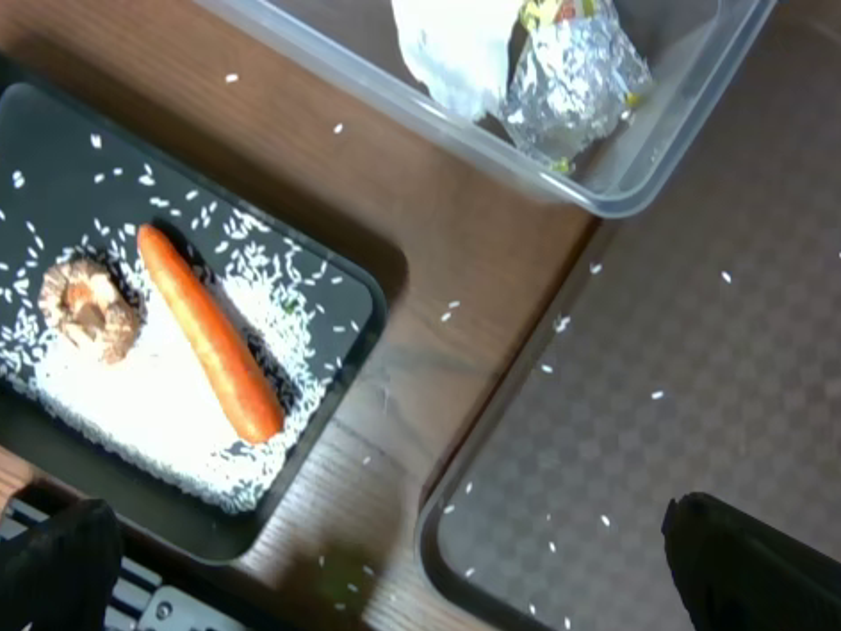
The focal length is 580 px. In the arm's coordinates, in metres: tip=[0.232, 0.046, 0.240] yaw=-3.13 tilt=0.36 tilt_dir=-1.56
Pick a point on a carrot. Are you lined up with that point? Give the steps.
Carrot: pixel (205, 348)
Where the gripper would land: (392, 339)
Gap right in the image ~ -0.106 m
Gap up in the image ~ -0.005 m
Image right, in the arm's axes = (cos(yaw), sin(yaw)) = (cos(-3.13), sin(-3.13)) = (-1.000, -0.012)
Image up, in the arm's axes = (-sin(yaw), cos(yaw)) = (0.012, -1.000)
Move = gap right * image right + gap up * image up = -0.106 * (-1.000, -0.012) + (-0.005) * (0.012, -1.000) = (0.106, 0.006) m
Goal = tip + move = (0.232, 0.046) + (0.106, 0.006) = (0.338, 0.052) m
Length of the move = sqrt(0.106**2 + 0.006**2) = 0.106 m
Lined up (within 0.02 m)? 0.106 >= 0.02, so no
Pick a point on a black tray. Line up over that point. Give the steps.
Black tray: pixel (337, 284)
Where the gripper would land: (392, 339)
Gap right in the image ~ -0.033 m
Gap up in the image ~ 0.032 m
Image right, in the arm's axes = (cos(yaw), sin(yaw)) = (cos(-3.13), sin(-3.13)) = (-1.000, -0.012)
Image up, in the arm's axes = (-sin(yaw), cos(yaw)) = (0.012, -1.000)
Move = gap right * image right + gap up * image up = -0.033 * (-1.000, -0.012) + 0.032 * (0.012, -1.000) = (0.033, -0.032) m
Goal = tip + move = (0.232, 0.046) + (0.033, -0.032) = (0.265, 0.014) m
Length of the move = sqrt(0.033**2 + (-0.032)**2) = 0.046 m
Lined up before the move (within 0.02 m)? 0.046 >= 0.02, so no
